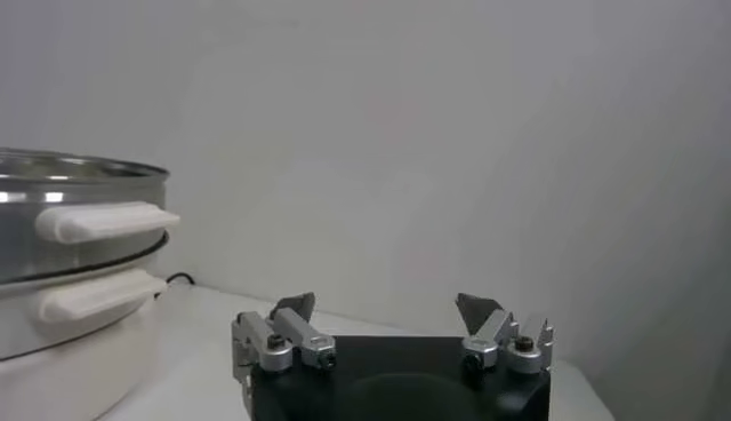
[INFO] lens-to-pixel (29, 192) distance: 24.9 cm.
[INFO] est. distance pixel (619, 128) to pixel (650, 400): 38.9 cm.
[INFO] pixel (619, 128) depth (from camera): 50.2 cm.
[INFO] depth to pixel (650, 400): 53.1 cm.
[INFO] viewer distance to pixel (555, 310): 54.6 cm.
